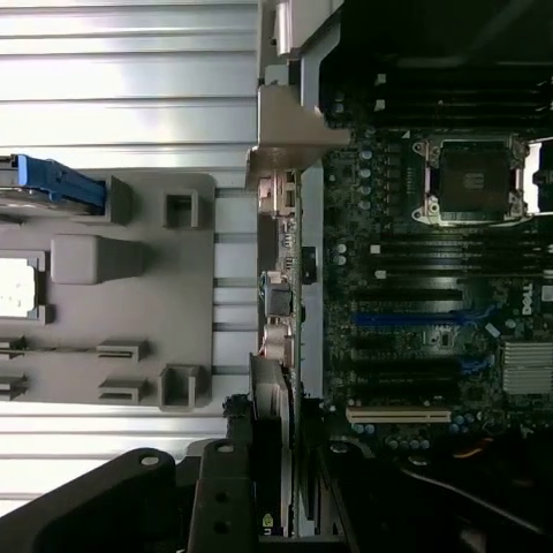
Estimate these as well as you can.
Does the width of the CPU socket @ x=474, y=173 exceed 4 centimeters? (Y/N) Y
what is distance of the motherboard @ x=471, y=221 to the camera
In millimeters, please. That's 379 millimeters.
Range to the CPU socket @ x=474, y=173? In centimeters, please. I'd estimate 37.6 centimeters.
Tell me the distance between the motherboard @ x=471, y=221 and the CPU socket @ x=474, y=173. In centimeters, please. About 4.0 centimeters, straight-line.
